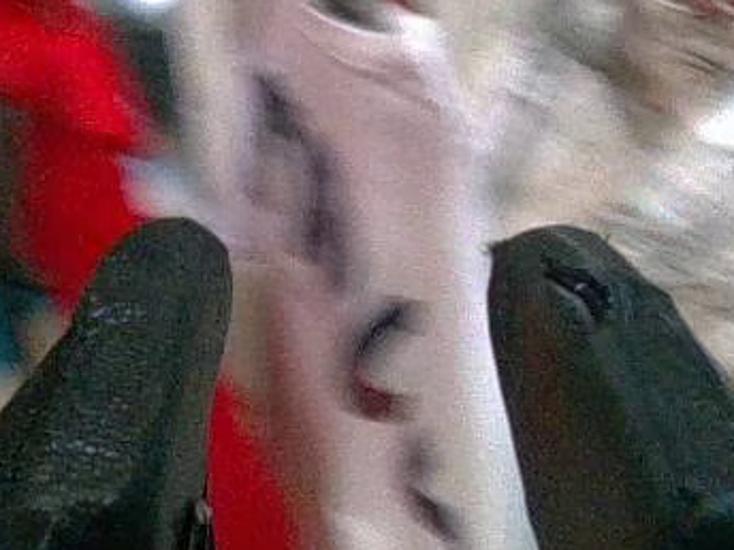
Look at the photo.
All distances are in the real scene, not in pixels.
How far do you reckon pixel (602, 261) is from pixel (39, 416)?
approx. 5.2 centimeters
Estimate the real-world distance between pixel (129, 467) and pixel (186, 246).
approx. 3.0 centimeters
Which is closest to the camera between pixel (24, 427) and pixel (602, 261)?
pixel (24, 427)
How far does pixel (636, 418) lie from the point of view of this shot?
approx. 6.9 centimeters
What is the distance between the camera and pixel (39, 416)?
approx. 6.5 centimeters
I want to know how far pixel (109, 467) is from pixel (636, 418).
approx. 3.9 centimeters
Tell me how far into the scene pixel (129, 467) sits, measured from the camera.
approx. 6.1 centimeters
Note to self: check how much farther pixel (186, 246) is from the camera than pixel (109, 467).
approx. 2.5 centimeters
